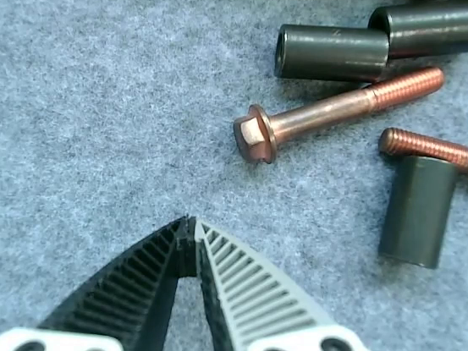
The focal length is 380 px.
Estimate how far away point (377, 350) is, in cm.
12.8
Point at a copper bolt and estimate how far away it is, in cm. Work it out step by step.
Position in the image: (337, 115)
Edge pixels: (236, 139), (413, 101)
Apparent size = √((413 - 236)² + (139 - 101)²) = 181 px
Physical size ≈ 6.5 cm
Distance from the camera = focal length × physical size / apparent size = 380 × 6.5 / 181 = 13.6 cm
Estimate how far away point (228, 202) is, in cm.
13.2
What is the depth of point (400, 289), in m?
0.129
